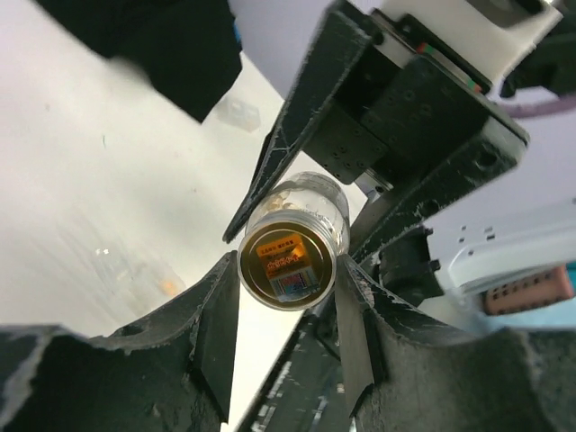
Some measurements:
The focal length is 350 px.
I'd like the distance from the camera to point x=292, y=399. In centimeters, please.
Roughly 38.0 centimeters.
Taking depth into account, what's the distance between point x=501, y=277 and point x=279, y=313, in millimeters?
Approximately 258 millimeters.
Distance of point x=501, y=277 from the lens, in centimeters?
About 39.0 centimeters.
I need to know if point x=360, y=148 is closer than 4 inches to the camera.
No.
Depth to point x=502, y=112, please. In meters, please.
The depth is 0.145 meters.
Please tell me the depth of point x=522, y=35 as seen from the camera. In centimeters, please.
Approximately 13.1 centimeters.
